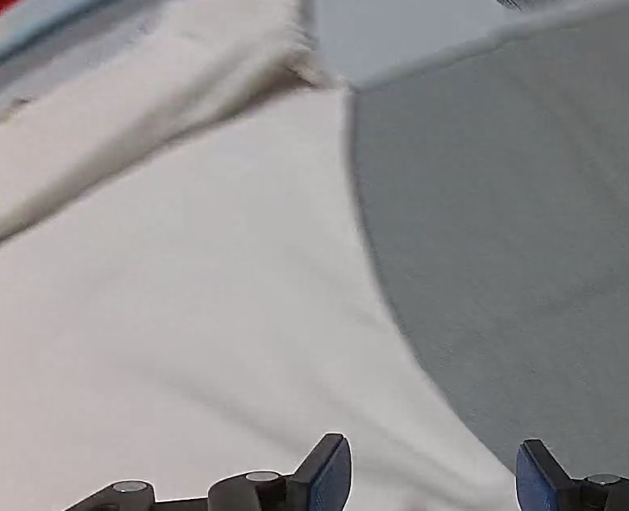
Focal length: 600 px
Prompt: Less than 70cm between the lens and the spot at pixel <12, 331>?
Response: Yes.

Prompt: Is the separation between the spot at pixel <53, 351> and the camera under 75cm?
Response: Yes.

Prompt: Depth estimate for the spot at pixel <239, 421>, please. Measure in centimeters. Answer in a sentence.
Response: From the viewpoint of this photo, the spot at pixel <239, 421> is 25.0cm away.

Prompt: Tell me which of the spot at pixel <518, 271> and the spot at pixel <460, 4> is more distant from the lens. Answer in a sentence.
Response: Between the spot at pixel <518, 271> and the spot at pixel <460, 4>, the more distant from the lens is the spot at pixel <460, 4>.

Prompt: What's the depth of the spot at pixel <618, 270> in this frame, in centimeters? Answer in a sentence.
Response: In this image, the depth of the spot at pixel <618, 270> is roughly 23.3cm.

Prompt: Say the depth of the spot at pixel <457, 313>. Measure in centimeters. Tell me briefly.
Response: The spot at pixel <457, 313> sits 24.9cm from the camera.

